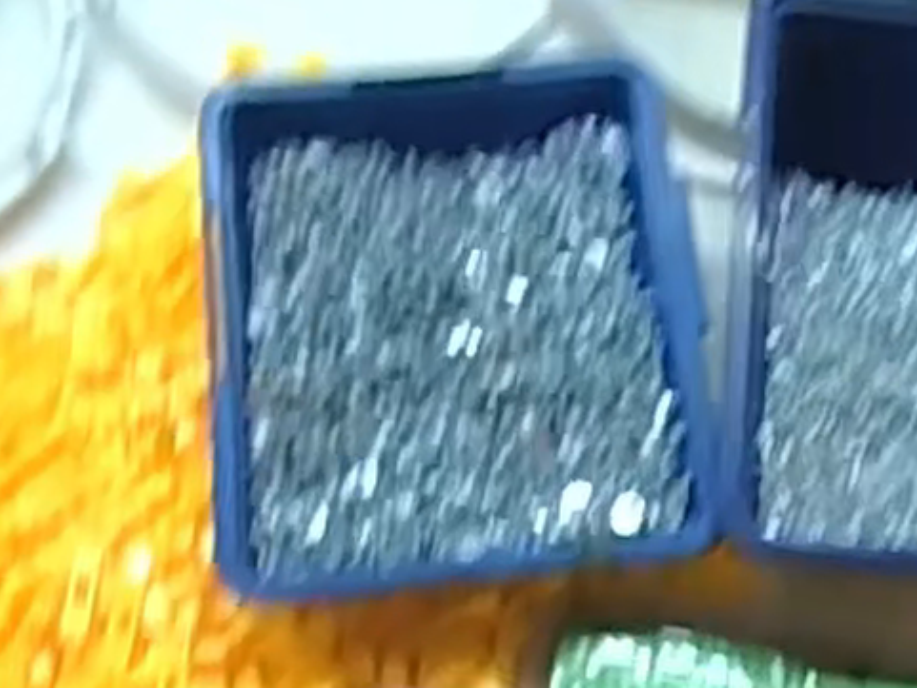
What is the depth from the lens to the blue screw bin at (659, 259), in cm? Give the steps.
Edge pixels: (459, 79), (459, 578)
Real size across the view ≈ 13.0 cm
Size in pixels = 578 - 79 = 499 px
Focal length ≈ 1510 px
Depth = focal length × real size / size in pixels = 1510 × 13.0 / 499 = 39.3 cm
